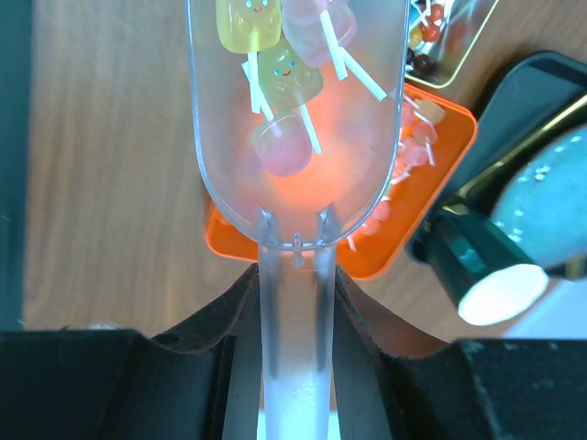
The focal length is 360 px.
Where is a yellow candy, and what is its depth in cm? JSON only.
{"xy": [248, 23], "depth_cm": 9.6}
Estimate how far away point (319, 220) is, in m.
0.110
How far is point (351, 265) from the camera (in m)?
0.386
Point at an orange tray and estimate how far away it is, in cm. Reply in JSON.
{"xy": [413, 196], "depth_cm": 34.9}
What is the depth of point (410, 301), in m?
0.502
